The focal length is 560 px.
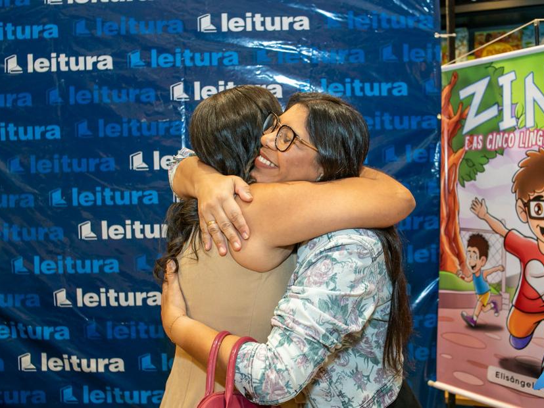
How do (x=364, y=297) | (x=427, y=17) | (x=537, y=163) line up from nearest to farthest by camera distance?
1. (x=364, y=297)
2. (x=537, y=163)
3. (x=427, y=17)

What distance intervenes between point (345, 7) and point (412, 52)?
42 centimetres

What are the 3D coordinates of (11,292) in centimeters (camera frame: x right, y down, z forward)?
(-146, 50, 318)

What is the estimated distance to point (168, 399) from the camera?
130cm

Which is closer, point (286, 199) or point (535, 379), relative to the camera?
point (286, 199)

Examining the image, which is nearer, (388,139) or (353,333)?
(353,333)

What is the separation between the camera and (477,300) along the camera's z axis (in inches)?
105

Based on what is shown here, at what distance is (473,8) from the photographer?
3999 mm

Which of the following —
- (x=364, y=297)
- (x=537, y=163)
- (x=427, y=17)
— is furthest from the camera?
(x=427, y=17)

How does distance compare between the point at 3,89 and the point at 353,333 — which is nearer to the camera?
the point at 353,333

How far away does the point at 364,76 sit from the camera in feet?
9.62

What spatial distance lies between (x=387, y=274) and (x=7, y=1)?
2.87 metres

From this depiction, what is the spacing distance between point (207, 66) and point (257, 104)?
1786 millimetres

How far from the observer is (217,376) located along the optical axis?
3.83 ft

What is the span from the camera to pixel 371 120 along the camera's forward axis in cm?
295

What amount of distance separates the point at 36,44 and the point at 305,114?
247cm

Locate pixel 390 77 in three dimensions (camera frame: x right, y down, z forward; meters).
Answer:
(0.62, -0.66, 2.92)

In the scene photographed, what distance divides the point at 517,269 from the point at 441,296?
0.47 m

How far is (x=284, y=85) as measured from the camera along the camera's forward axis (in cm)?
297

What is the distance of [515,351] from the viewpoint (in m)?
2.47

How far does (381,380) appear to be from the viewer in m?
1.22

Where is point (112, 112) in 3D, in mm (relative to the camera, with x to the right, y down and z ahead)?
(-869, -497, 3086)

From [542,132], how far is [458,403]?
1.68m
